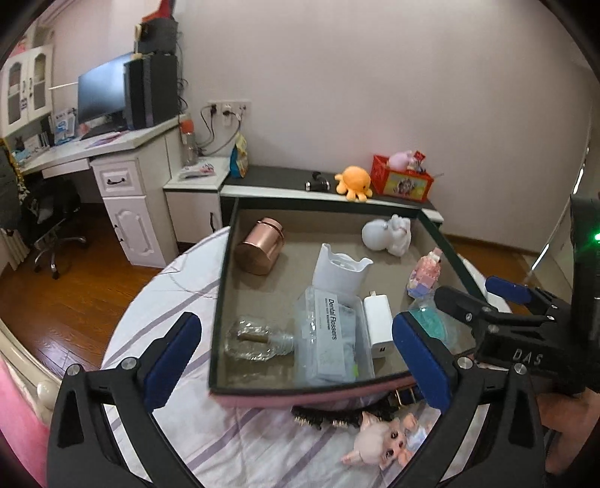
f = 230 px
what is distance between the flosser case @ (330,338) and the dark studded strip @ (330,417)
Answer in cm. approximately 7 centimeters
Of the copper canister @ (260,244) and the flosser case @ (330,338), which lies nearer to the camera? the flosser case
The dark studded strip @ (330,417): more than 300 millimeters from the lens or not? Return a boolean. false
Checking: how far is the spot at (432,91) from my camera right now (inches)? approximately 37 inches
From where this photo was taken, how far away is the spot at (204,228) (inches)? approximately 45 inches
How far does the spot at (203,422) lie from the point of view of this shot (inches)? approximately 5 inches
